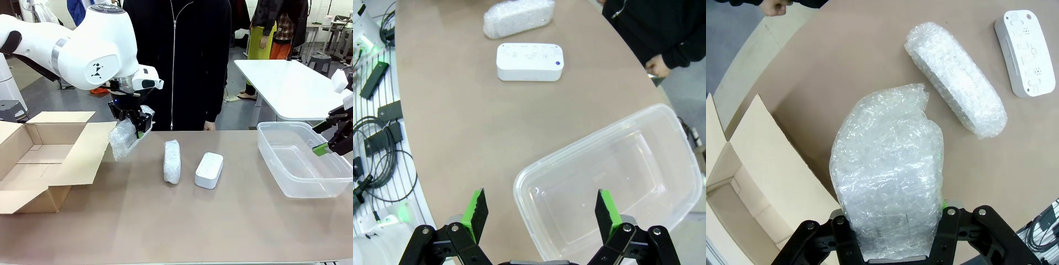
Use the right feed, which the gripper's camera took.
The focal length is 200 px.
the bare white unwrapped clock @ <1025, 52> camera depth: 22.0 cm.
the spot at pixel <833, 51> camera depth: 32.2 cm.
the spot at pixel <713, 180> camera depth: 34.4 cm.
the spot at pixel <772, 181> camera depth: 26.7 cm.
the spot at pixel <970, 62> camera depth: 21.8 cm.
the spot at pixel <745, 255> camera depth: 35.1 cm.
